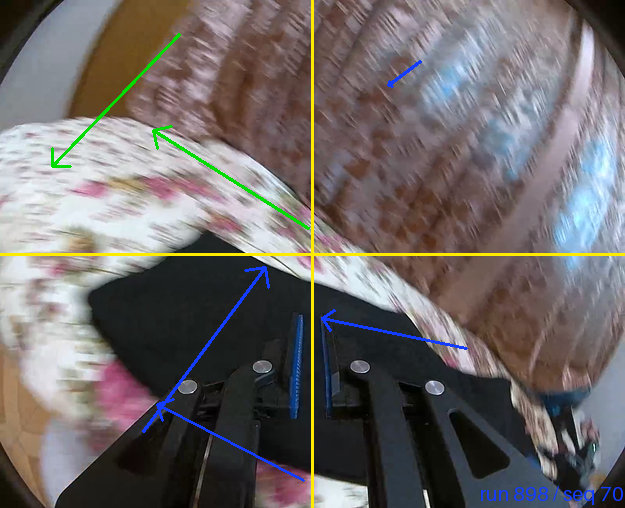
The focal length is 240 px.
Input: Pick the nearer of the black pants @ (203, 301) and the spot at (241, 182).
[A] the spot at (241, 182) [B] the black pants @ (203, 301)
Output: B
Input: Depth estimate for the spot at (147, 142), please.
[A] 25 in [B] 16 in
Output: B
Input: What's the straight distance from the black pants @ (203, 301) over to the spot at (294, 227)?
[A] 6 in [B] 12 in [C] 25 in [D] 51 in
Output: B
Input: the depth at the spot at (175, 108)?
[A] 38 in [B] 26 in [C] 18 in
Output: C
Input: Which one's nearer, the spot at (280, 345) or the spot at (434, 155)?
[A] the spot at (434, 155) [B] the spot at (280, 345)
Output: B
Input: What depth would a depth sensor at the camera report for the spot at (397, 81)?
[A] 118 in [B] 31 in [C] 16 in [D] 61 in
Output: C
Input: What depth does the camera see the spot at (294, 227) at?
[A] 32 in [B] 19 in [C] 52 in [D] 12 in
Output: B
